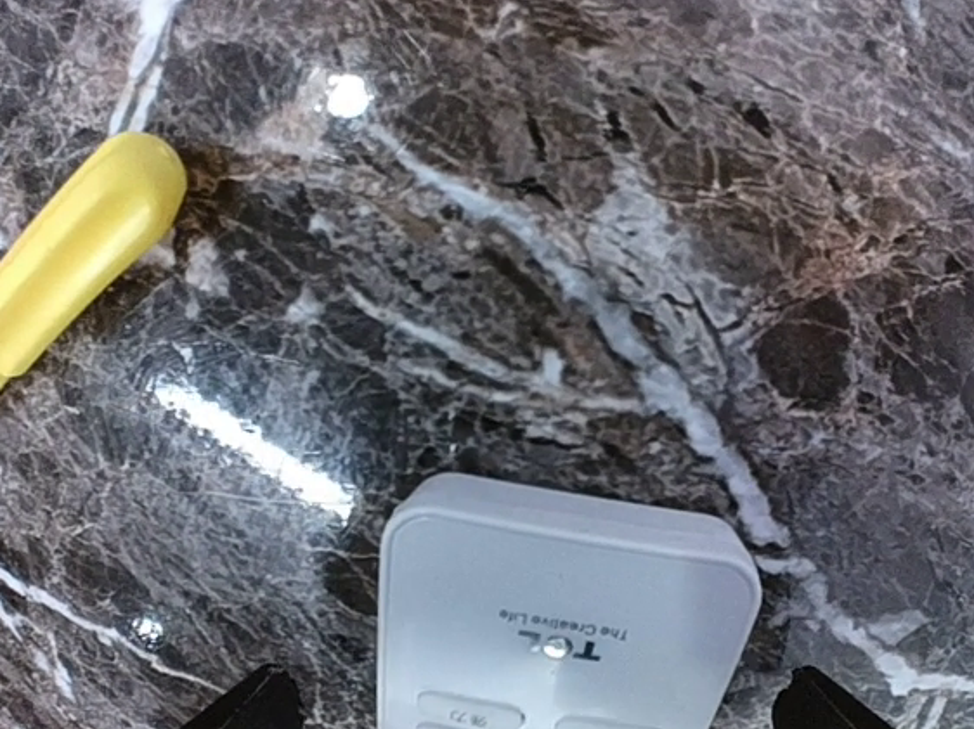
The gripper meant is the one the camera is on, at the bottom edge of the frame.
Operator: How far sideways must you move the gripper to be aligned with the yellow handle (cm)?
Robot: 6 to the left
Operator: Estimate depth: the yellow handle. In cm, please. Digits only.
Robot: 7
Operator: How far does the camera sit from the white remote control (cm)? Digits only.
Robot: 8
Operator: Which horizontal and vertical shift centers the end effector on the white remote control (cm)?
Robot: 0 to the right, 2 up
